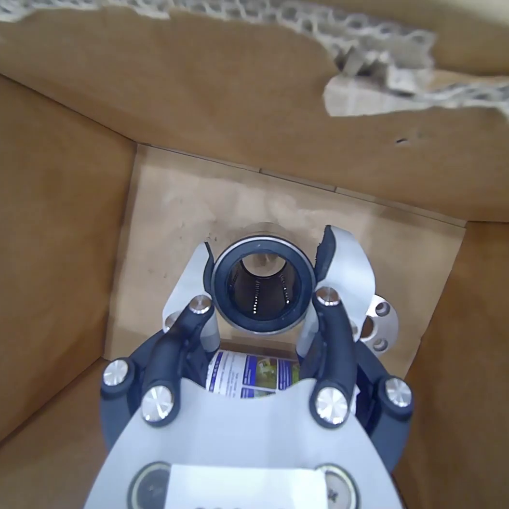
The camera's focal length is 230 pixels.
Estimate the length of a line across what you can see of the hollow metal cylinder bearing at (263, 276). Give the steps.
True span ≈ 4.8 cm
Edge pixels: (246, 330), (277, 237)
Apparent span = √((277 - 246)² + (330 - 237)²) = 98 px
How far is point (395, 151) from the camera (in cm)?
8.7
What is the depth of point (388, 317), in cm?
17.3
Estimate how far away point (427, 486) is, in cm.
14.3
